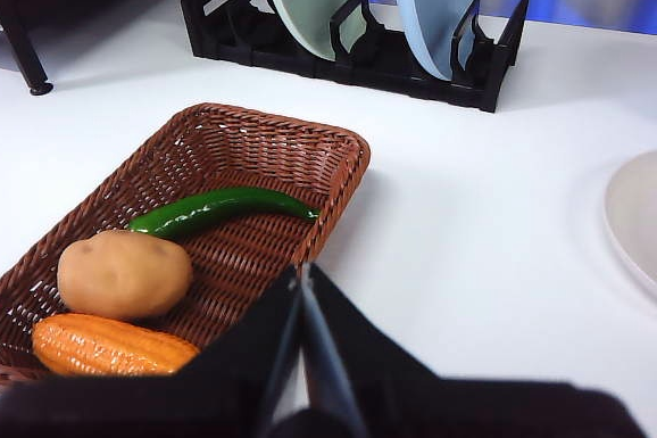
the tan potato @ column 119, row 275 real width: 60 mm.
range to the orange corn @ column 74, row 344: 317 mm.
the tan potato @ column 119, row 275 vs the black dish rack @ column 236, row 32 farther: The black dish rack.
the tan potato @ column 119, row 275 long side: 88 mm.
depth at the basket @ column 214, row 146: 502 mm.
